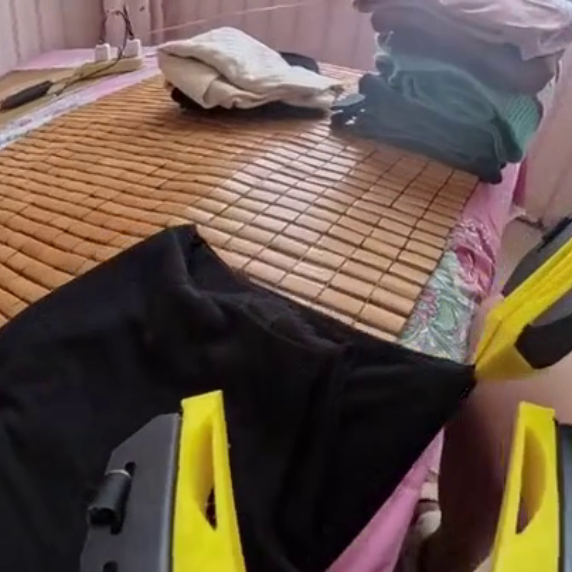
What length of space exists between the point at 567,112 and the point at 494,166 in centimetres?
98.4

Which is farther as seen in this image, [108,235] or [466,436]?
[108,235]

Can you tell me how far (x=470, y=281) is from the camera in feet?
1.299

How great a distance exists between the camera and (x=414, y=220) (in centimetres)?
44.5

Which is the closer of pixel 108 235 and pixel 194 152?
pixel 108 235

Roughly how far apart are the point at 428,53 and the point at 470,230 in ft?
0.946

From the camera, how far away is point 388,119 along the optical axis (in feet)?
1.865

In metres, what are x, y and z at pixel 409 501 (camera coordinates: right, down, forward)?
(0.083, 0.148, 0.236)

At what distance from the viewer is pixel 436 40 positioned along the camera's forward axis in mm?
507

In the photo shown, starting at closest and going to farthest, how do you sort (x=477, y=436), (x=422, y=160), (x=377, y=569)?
(x=377, y=569)
(x=477, y=436)
(x=422, y=160)

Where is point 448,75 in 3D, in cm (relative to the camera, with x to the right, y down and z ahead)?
(20.2, -30.1, 49.2)

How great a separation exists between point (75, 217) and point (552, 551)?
0.534 meters

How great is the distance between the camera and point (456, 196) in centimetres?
49.4

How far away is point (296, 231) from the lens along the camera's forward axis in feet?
1.381

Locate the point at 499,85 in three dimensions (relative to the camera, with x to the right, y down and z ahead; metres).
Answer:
(0.276, -0.300, 0.484)

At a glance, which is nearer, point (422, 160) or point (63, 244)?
point (63, 244)

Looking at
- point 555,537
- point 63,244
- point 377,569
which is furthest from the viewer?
point 63,244

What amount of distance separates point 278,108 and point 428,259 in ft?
1.426

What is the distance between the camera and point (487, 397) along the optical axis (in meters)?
0.288

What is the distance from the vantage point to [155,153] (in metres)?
0.581

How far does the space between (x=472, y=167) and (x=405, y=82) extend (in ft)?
0.508

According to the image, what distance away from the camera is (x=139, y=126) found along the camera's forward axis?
0.669 metres

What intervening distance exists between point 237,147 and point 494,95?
366 mm
